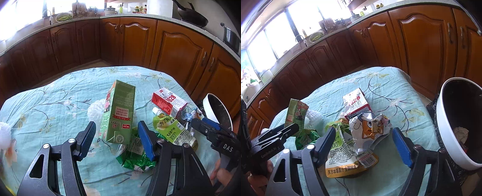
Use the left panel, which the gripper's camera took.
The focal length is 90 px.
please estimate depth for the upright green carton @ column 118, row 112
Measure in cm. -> 11.6 centimetres
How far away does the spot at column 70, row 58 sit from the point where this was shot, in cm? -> 111.4 centimetres
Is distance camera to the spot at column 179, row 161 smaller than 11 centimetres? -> yes
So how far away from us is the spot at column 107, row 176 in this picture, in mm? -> 115 millimetres
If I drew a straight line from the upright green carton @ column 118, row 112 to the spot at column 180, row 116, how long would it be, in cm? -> 15.7 centimetres
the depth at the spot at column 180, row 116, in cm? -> 17.5 centimetres
